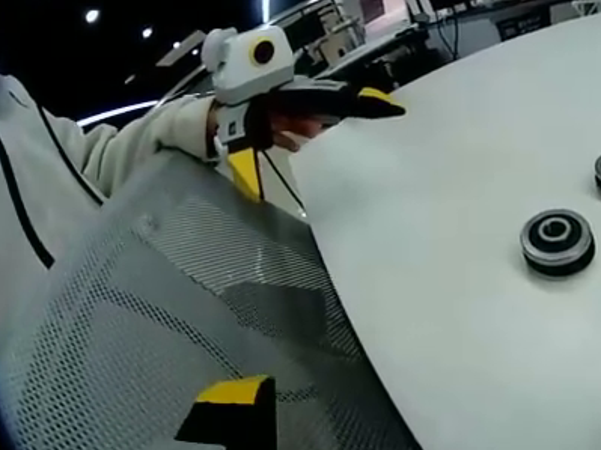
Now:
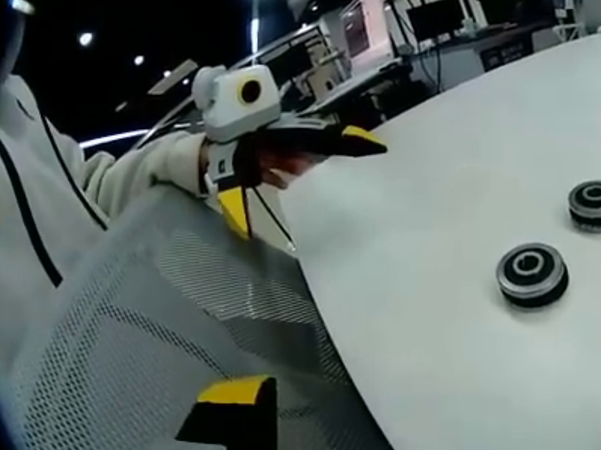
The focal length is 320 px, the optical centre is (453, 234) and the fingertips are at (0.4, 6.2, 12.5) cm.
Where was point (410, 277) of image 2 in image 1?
[426, 243]
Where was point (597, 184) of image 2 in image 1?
out of view
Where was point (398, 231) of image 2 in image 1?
[414, 195]
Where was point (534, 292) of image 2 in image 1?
[560, 260]
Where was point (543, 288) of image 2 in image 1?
[569, 256]
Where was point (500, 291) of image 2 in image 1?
[524, 257]
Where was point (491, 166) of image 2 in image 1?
[512, 132]
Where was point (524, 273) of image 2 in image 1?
[550, 239]
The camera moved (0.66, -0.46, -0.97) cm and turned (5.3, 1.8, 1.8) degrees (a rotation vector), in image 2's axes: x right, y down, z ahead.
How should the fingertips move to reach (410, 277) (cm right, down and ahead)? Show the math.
In image 1: (426, 243)
Lens distortion: small
Corrected for the turn = (426, 243) rotated by (-5.3, -1.8, -1.8) degrees = (416, 274)
Disparity in x = 416 - 410 = 6 px, too small to triangulate
Depth by eye: about 24.7 cm
Right of the camera = (x - centre x) * depth / focal length = (410 - 453) * 24.7 / 320 = -3.3 cm
Down from the camera = (y - centre y) * depth / focal length = (277 - 234) * 24.7 / 320 = 3.3 cm
Offset = (right, down, depth) - fingertips = (-3.3, 3.3, 24.7) - (0.4, 6.2, 12.5) = (-3.7, -2.9, 12.2) cm
Between the fingers? no
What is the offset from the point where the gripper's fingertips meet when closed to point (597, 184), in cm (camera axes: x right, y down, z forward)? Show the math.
In image 1: out of view, so can't triangulate
Depth by eye: about 22.4 cm
Right of the camera: about 10.9 cm
Down from the camera: about -3.8 cm
Offset = (right, down, depth) - fingertips = (10.9, -3.8, 22.4) - (0.4, 6.2, 12.5) = (10.5, -10.0, 9.9) cm
Between the fingers? no
